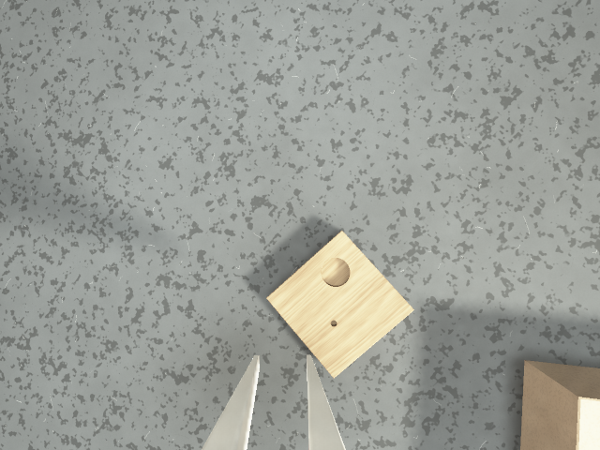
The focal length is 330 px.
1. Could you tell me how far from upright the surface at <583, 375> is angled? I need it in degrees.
0°
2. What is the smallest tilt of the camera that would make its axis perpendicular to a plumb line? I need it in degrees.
82°
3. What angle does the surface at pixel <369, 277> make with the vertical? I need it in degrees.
90°
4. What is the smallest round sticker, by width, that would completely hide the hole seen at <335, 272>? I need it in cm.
2 centimeters
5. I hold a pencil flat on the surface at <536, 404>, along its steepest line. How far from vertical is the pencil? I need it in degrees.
0°
